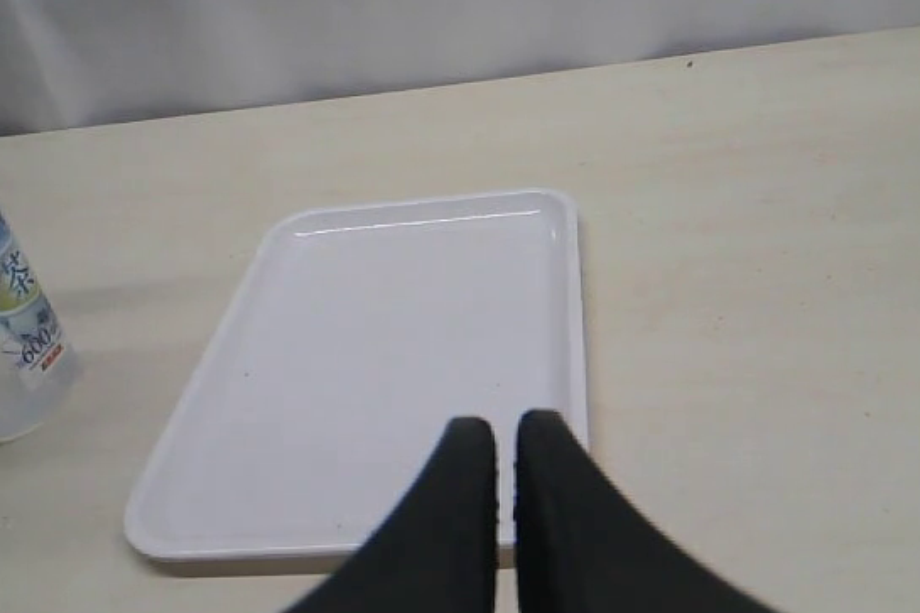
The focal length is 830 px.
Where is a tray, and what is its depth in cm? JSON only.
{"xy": [380, 321], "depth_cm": 45.4}
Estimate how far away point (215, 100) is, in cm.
73.9
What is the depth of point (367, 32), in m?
0.695
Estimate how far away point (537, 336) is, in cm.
42.6
